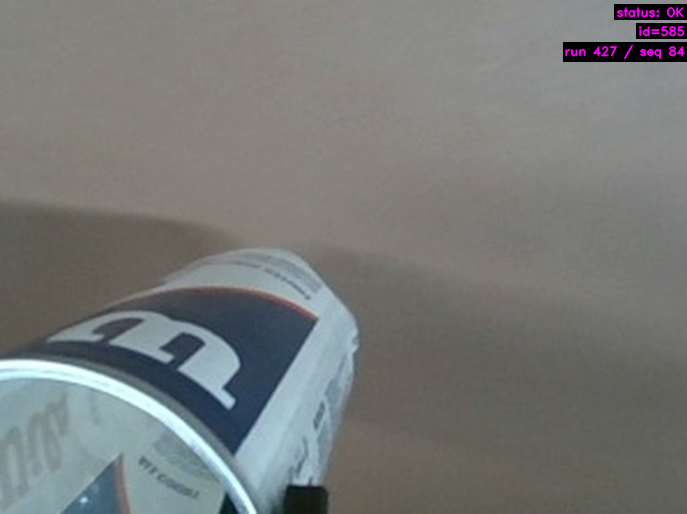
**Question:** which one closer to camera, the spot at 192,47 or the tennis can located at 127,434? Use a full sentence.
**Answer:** In the comparison between the spot at 192,47 and the tennis can located at 127,434, the closer to the camera is the tennis can located at 127,434.

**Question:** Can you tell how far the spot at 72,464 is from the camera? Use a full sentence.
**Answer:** The spot at 72,464 has a depth from the camera of 8.7 inches.

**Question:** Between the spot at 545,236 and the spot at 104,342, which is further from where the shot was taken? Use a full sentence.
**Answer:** Comparing the spot at 545,236 and the spot at 104,342, the more distant object is the spot at 545,236.

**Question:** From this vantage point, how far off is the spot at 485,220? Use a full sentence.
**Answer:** The distance between the lens and the spot at 485,220 is 15.9 inches.

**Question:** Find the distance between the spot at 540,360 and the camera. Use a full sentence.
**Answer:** From the lens, the spot at 540,360 is about 16.8 inches away.

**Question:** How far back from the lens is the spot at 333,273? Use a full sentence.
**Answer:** The spot at 333,273 sits 15.5 inches from the camera.

